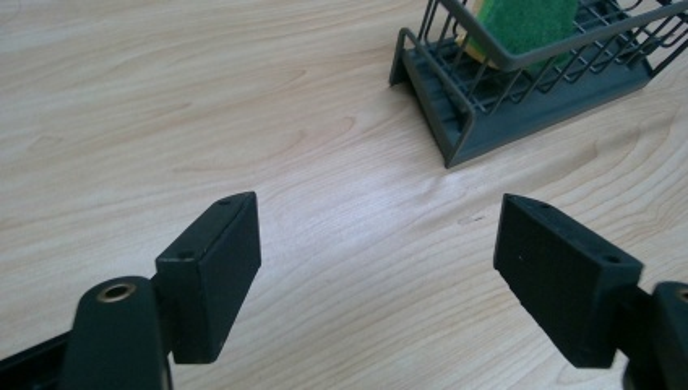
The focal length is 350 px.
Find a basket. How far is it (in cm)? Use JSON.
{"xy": [494, 99], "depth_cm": 24.3}
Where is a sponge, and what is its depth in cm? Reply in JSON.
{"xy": [526, 23], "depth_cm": 22.0}
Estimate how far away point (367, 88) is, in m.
0.302
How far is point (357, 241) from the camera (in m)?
0.237
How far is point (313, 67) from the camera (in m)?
0.308
